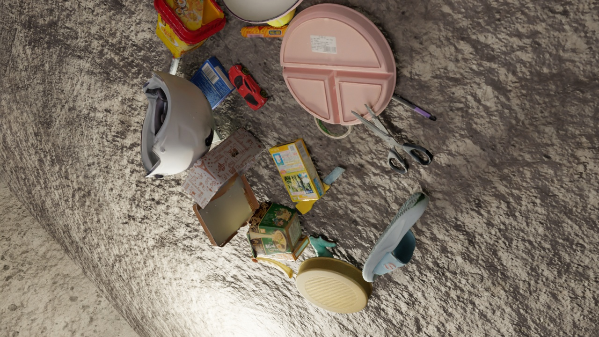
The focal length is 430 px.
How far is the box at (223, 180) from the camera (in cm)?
103.8
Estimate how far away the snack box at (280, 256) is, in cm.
114.1
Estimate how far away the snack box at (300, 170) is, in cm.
96.8
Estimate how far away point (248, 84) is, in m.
0.913
